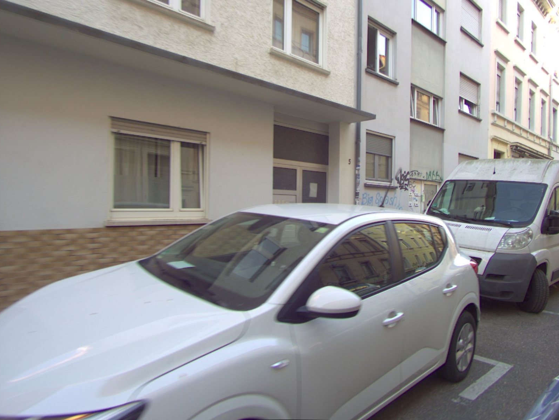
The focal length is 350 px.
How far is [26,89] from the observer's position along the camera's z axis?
416 cm

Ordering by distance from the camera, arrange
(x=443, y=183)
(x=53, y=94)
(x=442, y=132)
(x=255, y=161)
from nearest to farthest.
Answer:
1. (x=53, y=94)
2. (x=255, y=161)
3. (x=443, y=183)
4. (x=442, y=132)

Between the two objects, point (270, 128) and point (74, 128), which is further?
point (270, 128)

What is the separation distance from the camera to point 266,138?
638 cm

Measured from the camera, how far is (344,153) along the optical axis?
7.76 m

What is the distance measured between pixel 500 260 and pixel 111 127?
19.0 ft

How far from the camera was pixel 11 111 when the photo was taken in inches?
161

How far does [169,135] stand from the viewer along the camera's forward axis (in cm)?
529

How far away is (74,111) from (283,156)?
12.3 feet

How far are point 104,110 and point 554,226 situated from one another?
22.2 feet

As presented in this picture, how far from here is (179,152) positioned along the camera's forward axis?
5.45m

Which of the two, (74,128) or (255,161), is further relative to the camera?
(255,161)

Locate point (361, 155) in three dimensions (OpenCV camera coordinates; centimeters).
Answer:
(190, -122, 802)

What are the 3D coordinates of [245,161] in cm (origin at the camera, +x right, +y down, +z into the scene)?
(-60, -82, 614)

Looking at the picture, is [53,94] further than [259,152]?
No

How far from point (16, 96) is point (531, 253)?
23.1 ft

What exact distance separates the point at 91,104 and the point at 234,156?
2229 millimetres

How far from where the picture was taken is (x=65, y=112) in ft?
14.4

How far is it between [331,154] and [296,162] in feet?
3.35

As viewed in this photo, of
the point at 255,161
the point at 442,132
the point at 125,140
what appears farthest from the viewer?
the point at 442,132

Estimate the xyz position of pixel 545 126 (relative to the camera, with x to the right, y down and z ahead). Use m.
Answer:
(14.36, -4.35, 18.35)

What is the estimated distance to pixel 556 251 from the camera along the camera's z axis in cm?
545

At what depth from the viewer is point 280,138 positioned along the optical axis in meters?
7.02
